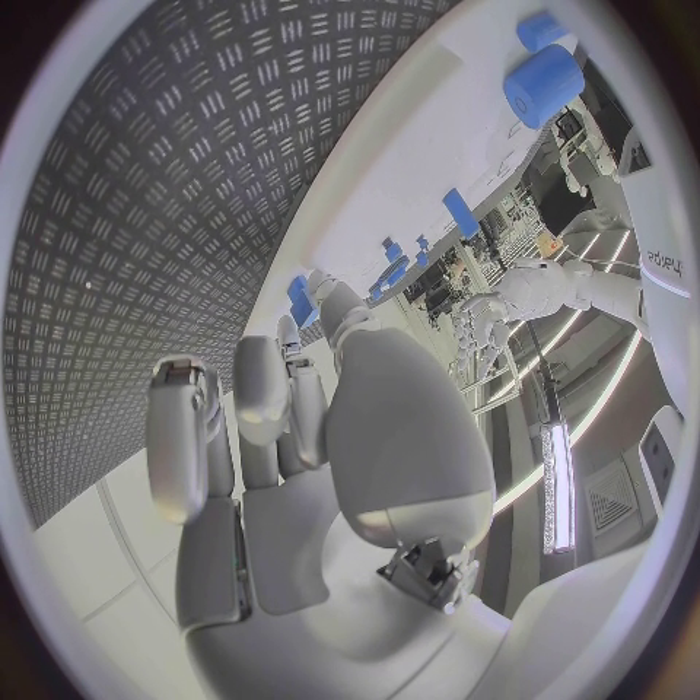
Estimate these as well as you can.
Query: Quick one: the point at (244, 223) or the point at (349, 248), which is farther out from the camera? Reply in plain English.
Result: The point at (349, 248) is the more distant one.
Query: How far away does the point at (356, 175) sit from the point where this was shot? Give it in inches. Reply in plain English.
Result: 2.8 in from the camera.
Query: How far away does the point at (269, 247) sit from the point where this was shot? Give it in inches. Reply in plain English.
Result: Roughly 3.9 in.
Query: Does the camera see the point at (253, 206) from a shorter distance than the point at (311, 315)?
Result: Yes.
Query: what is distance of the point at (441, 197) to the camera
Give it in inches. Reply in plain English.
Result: About 5.3 in.
